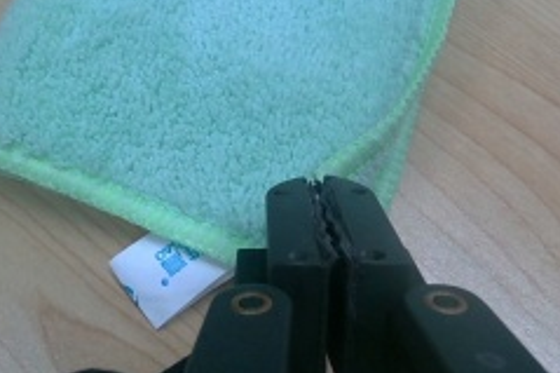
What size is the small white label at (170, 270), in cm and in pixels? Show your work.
True size ≈ 2.0 cm
Edge pixels: (145, 235), (192, 302)
Size in pixels = √((192 - 145)² + (302 - 235)²) = 82 px
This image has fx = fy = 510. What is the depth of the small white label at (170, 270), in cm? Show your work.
Distance from the camera = focal length × true size / size in pixels = 510 × 2.0 / 82 = 12.4 cm
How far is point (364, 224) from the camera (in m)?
0.09
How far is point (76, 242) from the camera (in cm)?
13.4
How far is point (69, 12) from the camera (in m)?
0.15
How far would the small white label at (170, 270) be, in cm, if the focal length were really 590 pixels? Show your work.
Distance from the camera = focal length × true size / size in pixels = 590 × 2.0 / 82 = 14.4 cm
